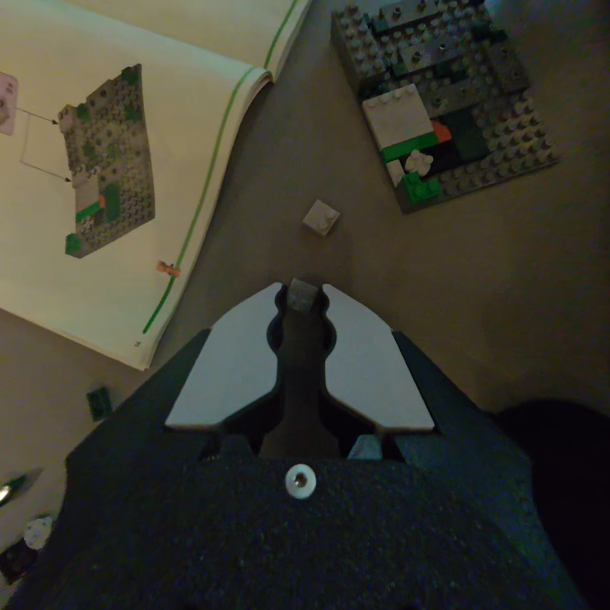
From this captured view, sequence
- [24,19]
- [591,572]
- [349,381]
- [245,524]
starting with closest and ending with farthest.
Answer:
[245,524] → [349,381] → [591,572] → [24,19]

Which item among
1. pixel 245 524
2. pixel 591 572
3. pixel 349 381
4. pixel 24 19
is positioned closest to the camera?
pixel 245 524

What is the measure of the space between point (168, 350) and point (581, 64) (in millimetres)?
304

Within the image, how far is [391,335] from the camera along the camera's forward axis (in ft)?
0.30

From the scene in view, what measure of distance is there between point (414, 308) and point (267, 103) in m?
0.15

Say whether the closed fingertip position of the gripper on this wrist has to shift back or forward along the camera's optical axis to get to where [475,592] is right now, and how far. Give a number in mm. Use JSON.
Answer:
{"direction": "back", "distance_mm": 106}

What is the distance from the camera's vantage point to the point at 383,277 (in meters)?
0.15

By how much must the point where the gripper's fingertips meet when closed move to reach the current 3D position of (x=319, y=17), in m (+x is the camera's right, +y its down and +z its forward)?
(0.011, -0.178, 0.023)

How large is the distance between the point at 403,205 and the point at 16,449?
0.26m

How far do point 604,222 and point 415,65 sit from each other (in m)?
0.14

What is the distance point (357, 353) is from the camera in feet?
0.28

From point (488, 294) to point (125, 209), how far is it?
0.707 ft

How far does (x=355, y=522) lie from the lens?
44 millimetres

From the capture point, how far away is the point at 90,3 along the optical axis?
165 mm

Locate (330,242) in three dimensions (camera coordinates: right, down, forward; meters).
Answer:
(0.015, -0.037, 0.151)

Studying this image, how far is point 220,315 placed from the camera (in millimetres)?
147

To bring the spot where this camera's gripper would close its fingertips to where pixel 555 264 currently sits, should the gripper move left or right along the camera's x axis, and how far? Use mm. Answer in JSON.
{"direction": "right", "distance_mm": 144}

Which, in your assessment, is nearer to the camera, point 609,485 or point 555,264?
point 609,485

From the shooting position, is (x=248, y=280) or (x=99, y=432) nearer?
(x=99, y=432)

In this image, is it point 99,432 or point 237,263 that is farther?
point 237,263

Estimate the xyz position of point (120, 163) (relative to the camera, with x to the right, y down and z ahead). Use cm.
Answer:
(-10.7, -8.2, 14.9)

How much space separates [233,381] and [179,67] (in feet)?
0.58

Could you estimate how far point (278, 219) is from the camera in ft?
0.50

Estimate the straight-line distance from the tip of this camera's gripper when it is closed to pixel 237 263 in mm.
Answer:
42

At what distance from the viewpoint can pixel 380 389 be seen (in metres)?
0.07

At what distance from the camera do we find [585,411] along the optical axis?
132 millimetres

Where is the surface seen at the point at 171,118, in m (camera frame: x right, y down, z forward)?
(-0.075, -0.104, 0.142)
